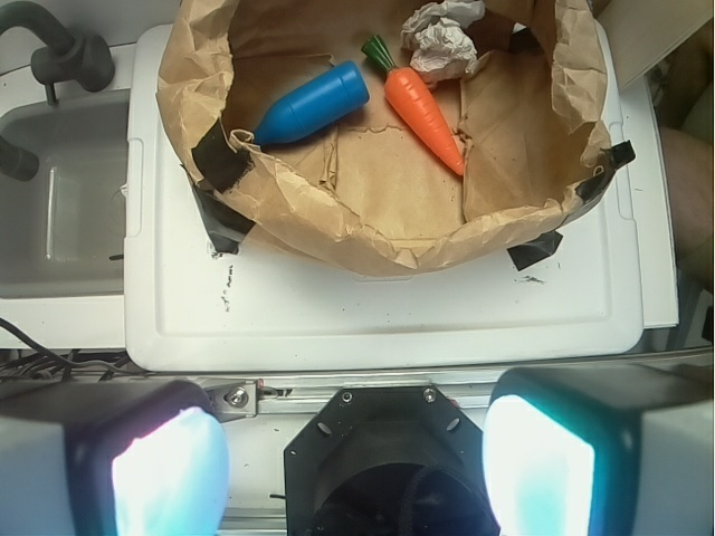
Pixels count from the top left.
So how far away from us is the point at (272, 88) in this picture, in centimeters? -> around 29.8 centimeters
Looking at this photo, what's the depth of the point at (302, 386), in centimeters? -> around 28.5 centimeters
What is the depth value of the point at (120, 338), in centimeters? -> around 30.2 centimeters
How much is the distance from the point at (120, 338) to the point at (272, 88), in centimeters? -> around 24.4 centimeters
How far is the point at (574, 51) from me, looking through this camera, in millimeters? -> around 189 millimeters
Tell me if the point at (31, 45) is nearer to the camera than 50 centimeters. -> yes
